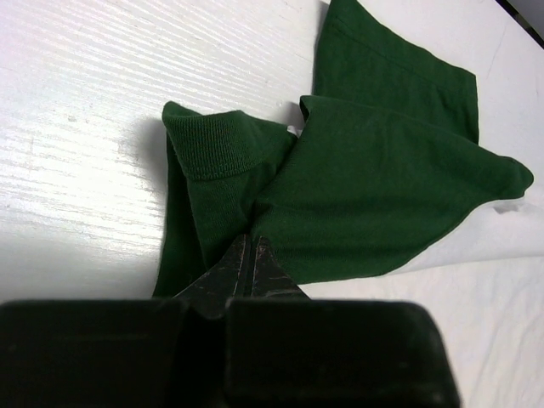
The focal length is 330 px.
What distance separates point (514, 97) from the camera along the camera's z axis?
1.213 feet

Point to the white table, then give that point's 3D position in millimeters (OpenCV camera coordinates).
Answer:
(85, 127), at (-82, -36, 150)

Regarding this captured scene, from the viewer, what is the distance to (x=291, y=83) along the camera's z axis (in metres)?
0.211

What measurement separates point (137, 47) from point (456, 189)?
0.810ft

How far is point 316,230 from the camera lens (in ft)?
0.626

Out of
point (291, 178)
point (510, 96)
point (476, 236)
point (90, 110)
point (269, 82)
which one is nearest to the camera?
point (90, 110)

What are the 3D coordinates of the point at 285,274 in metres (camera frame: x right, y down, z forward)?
(0.006, 0.020, 0.099)

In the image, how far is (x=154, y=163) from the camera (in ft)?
0.538

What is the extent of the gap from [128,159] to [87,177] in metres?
0.020

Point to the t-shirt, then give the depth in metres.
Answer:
(382, 178), 0.219 metres

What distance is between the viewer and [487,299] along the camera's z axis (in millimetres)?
302

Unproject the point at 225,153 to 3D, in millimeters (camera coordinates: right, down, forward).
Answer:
(-17, -23, 145)

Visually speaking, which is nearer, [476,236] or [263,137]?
[263,137]

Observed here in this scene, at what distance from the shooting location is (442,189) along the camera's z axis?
0.838ft

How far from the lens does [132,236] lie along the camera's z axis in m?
0.156

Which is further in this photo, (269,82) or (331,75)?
(331,75)

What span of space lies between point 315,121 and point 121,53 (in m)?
0.105

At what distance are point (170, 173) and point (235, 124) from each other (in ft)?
0.149

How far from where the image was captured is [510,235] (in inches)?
12.54
